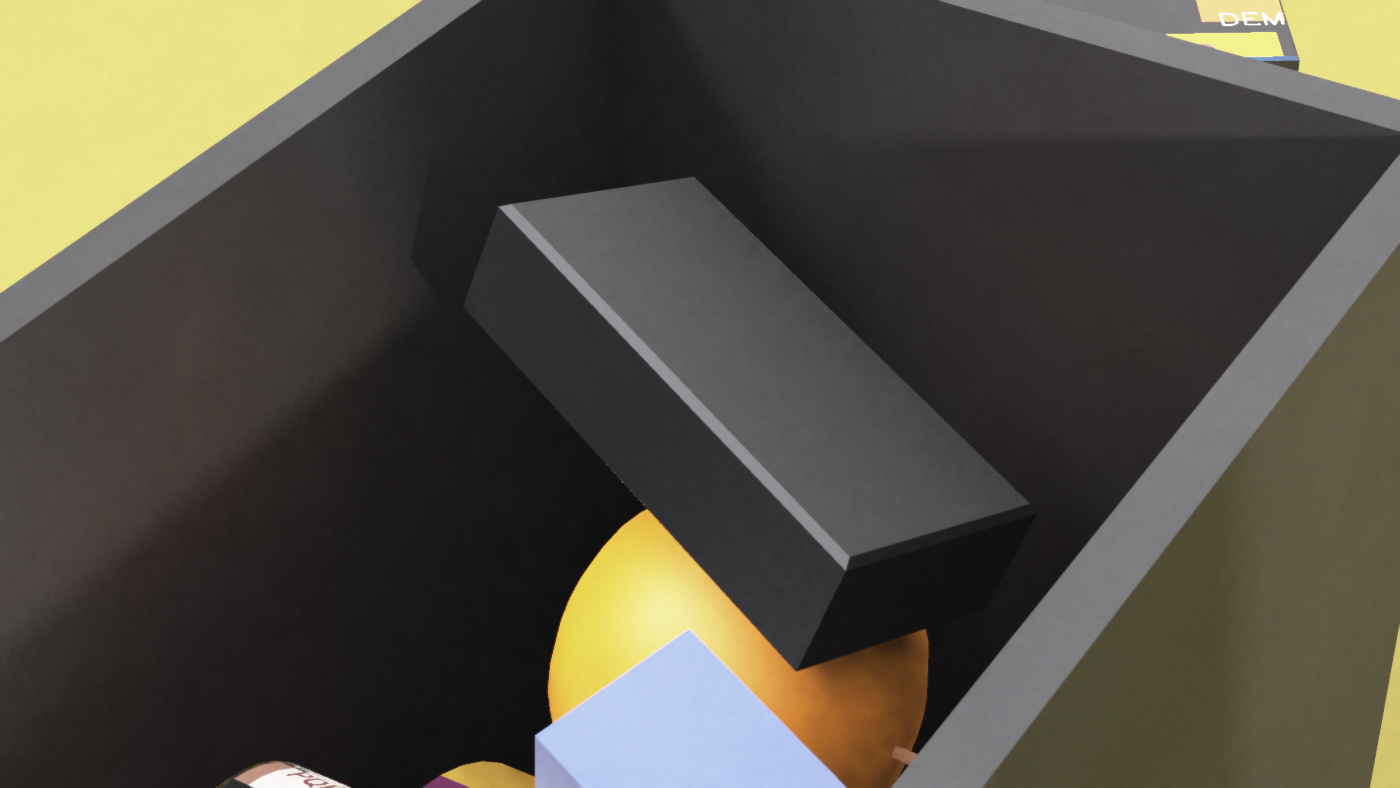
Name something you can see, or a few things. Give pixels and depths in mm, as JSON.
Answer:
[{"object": "block", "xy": [747, 417], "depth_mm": 470}]

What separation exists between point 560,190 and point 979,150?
0.097 meters

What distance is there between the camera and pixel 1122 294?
542 mm

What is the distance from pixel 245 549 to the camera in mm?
524

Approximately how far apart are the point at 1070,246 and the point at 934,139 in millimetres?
36

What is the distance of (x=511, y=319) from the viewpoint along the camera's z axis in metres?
0.502

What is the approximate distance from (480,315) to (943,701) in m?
0.189

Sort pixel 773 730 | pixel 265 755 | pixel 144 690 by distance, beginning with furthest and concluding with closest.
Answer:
pixel 265 755, pixel 144 690, pixel 773 730

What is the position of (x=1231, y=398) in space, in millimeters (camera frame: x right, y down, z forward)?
(85, 1, 423)

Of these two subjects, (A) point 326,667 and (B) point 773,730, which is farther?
(A) point 326,667

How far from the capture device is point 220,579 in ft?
1.708

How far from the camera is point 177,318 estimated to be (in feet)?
1.585

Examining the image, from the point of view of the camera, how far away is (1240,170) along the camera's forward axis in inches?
20.03

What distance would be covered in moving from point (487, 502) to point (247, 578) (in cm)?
8.3

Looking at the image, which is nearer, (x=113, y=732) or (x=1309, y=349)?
(x=1309, y=349)

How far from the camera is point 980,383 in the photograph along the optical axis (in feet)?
1.895

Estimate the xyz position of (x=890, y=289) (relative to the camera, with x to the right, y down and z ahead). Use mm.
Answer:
(42, -23, 577)

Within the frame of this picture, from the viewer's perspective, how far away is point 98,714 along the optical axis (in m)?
0.501
